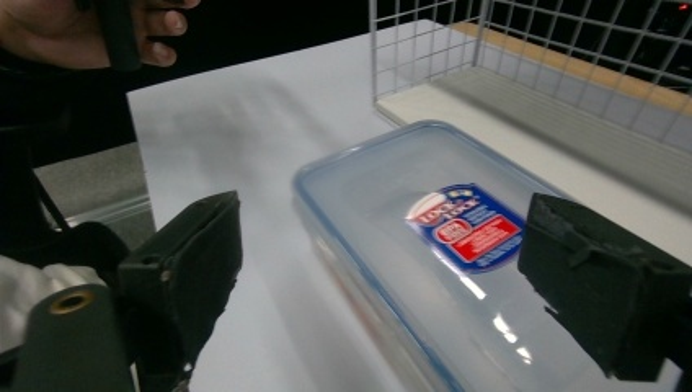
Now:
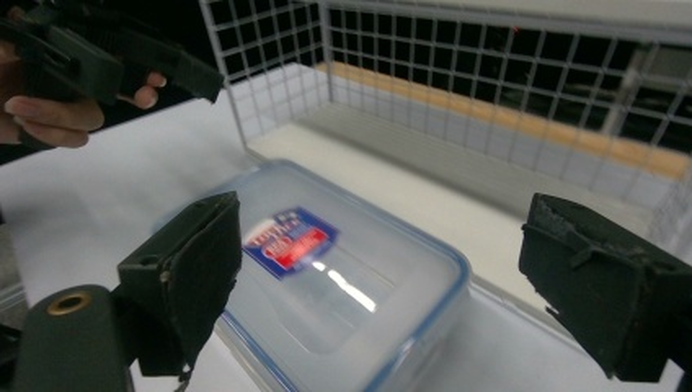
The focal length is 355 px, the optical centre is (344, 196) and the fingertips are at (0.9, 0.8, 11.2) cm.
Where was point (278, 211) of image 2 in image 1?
[447, 185]
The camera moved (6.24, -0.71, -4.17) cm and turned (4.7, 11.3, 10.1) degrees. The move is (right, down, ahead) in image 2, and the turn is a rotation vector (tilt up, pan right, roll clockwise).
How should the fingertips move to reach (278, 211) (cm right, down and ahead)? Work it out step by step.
Match in image 1: (447, 185)
Lens distortion: small
Corrected for the turn = (447, 185) rotated by (-4.7, -11.3, -10.1) degrees = (374, 203)
Parallax in x = 374 - 278 = 96 px
Pixels from centre = 374 - 344 = 30 px
Depth = (focal length · move right - pixels from centre · move ahead) / parallax = (355 · 6.24 - 30 · (-4.17)) / 96 = (2215.2 - (-125.1)) / 96 = 2340.3 / 96 = 24.4 cm
Right of the camera = (x - centre x) · depth / focal length = (278 - 344) · 24.4 / 355 = -4.5 cm
Down from the camera = (y - centre y) · depth / focal length = (211 - 196) · 24.4 / 355 = 1.0 cm
Offset = (right, down, depth) - fingertips = (-4.5, 1.0, 24.4) - (0.9, 0.8, 11.2) = (-5.4, 0.2, 13.2) cm
Between the fingers? no
